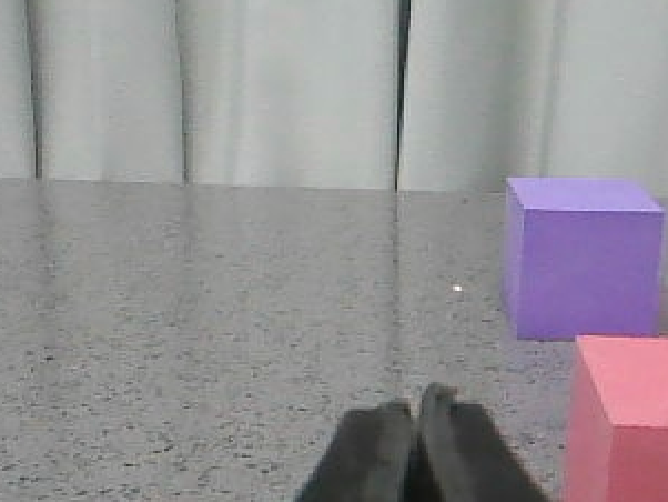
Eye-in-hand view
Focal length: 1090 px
Assess if the purple cube at 584,254 is at a larger distance from the camera than point 460,154.
(A) No
(B) Yes
A
If I'm looking through this camera, how far away is point 134,336?
(A) 33 cm
(B) 68 cm
(C) 23 cm
(D) 47 cm
D
Point 5,116 or point 573,209, farther from camera?
(A) point 573,209
(B) point 5,116
B
What's farther from the viewpoint: point 447,76 or point 660,365?
(A) point 660,365
(B) point 447,76
B
